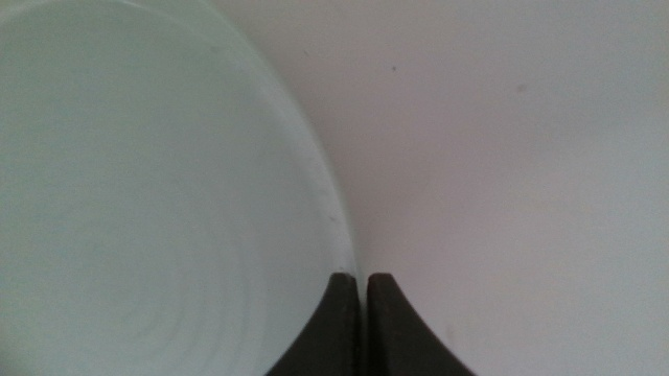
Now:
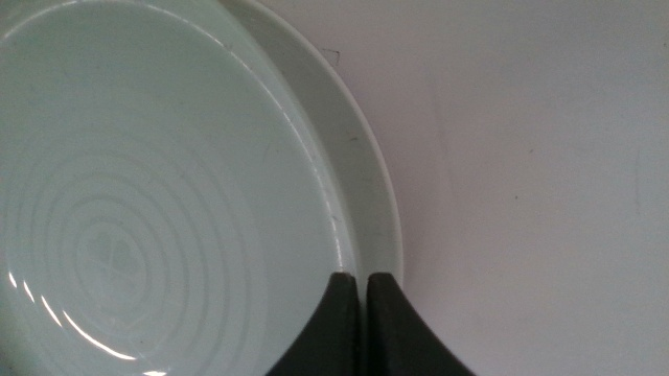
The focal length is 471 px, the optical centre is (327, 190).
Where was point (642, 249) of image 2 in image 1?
out of view
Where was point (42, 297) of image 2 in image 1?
out of view
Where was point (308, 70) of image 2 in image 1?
out of view
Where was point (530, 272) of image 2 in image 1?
out of view
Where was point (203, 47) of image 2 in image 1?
out of view
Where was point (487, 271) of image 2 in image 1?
out of view
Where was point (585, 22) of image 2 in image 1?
out of view
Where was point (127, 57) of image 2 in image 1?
out of view
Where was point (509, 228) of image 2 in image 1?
out of view
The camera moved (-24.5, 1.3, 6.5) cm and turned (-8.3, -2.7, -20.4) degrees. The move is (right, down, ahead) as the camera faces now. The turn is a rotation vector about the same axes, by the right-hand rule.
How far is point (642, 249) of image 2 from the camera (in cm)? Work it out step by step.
Match in image 1: out of view, so can't triangulate
Depth by eye ≈ 14.5 cm
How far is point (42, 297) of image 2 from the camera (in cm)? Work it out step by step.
Match in image 1: out of view, so can't triangulate
Depth by eye ≈ 17.5 cm
